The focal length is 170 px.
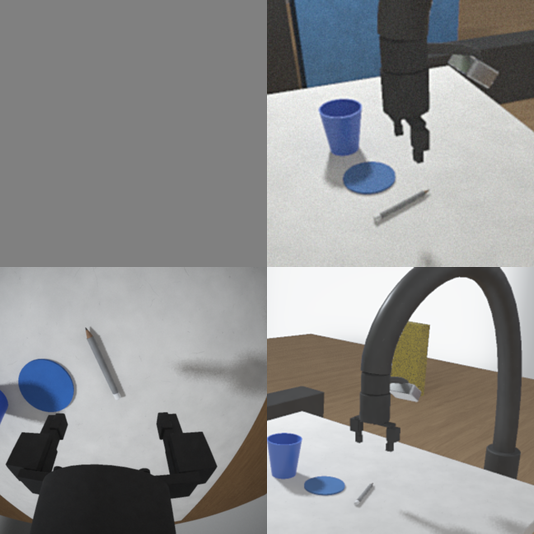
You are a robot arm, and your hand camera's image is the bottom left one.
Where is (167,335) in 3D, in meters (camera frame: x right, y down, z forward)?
(0.043, -0.080, 0.197)

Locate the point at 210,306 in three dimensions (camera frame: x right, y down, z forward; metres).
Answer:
(0.098, -0.118, 0.176)

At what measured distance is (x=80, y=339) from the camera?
7.42 inches

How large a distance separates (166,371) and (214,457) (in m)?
0.28

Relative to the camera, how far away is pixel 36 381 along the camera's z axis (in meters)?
0.21

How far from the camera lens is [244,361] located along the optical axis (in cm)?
22.5

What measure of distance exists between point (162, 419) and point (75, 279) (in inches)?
6.78

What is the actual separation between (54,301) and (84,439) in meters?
0.22

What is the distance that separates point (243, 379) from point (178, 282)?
0.19m

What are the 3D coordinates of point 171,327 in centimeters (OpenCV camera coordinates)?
(4.7, -8.9, 19.1)

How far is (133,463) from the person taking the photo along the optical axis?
0.34 m

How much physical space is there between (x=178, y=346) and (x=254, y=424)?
170.5cm

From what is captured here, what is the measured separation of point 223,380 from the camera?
0.796ft

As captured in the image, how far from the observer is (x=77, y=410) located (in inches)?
9.80

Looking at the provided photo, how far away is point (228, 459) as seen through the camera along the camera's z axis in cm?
38.8

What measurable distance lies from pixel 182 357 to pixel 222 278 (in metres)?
0.12

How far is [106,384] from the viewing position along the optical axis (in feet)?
0.75

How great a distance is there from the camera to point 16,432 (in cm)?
26.7

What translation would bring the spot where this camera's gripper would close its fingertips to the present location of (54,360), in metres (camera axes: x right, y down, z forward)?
(-0.086, -0.065, 0.081)
